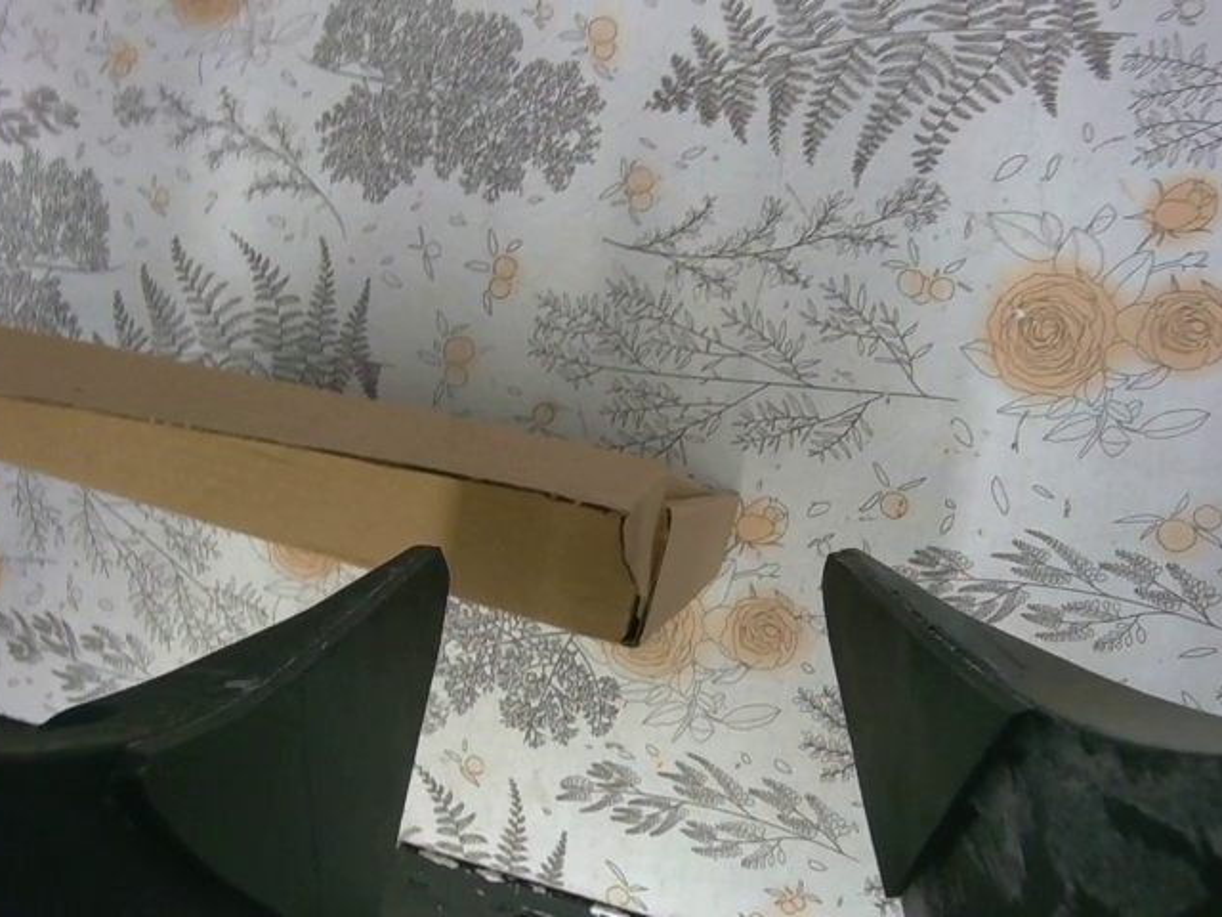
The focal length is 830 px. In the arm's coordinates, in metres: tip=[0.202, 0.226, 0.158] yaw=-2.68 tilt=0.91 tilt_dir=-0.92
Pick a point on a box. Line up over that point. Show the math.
Box: pixel (581, 535)
Spot straight below the gripper: (676, 551)
Offset right in the image: about -0.017 m
Offset up in the image: about 0.004 m
Image right, in the arm's axes = (cos(yaw), sin(yaw)) = (cos(-2.68), sin(-2.68)) = (-0.895, -0.445)
Image up, in the arm's axes = (-sin(yaw), cos(yaw)) = (0.445, -0.895)
Move = offset right * image right + offset up * image up = -0.017 * (-0.895, -0.445) + 0.004 * (0.445, -0.895) = (0.017, 0.004) m
Target = tip + move = (0.202, 0.226) + (0.017, 0.004) = (0.219, 0.230) m
Length of the move = sqrt(0.017^2 + 0.004^2) = 0.017 m
Lined up to begin with (within 0.02 m)? 0.017 < 0.02, so yes
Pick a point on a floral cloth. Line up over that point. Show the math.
Floral cloth: pixel (965, 266)
Spot straight below the gripper: (676, 551)
Offset right in the image: about 0.079 m
Offset up in the image: about 0.088 m
Image right, in the arm's axes = (cos(yaw), sin(yaw)) = (cos(-2.68), sin(-2.68)) = (-0.895, -0.445)
Image up, in the arm's axes = (-sin(yaw), cos(yaw)) = (0.445, -0.895)
Move = offset right * image right + offset up * image up = 0.079 * (-0.895, -0.445) + 0.088 * (0.445, -0.895) = (-0.032, -0.114) m
Target = tip + move = (0.202, 0.226) + (-0.032, -0.114) = (0.170, 0.112) m
Length of the move = sqrt((-0.032)^2 + (-0.114)^2) = 0.118 m
Lined up to begin with (within 0.02 m)? 0.118 >= 0.02, so no
